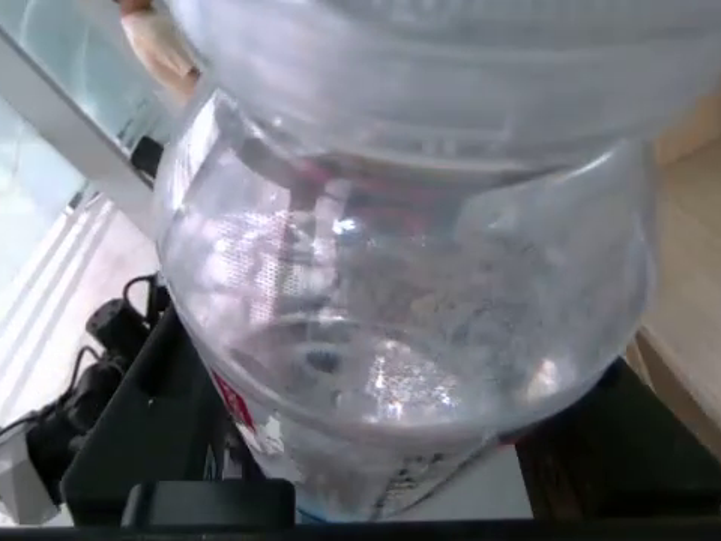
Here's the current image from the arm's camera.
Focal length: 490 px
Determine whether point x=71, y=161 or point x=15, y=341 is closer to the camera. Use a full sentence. In the depth comparison of point x=71, y=161 and point x=15, y=341, the closer one is point x=15, y=341.
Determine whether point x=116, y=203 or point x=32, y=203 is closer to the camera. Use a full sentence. In the depth comparison of point x=116, y=203 and point x=32, y=203, the closer one is point x=32, y=203.
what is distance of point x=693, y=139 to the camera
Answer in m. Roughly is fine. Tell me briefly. The image puts point x=693, y=139 at a depth of 0.8 m.
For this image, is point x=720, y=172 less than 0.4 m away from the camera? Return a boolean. False
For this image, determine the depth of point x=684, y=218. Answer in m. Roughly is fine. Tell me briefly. The scene depth at point x=684, y=218 is 0.7 m.
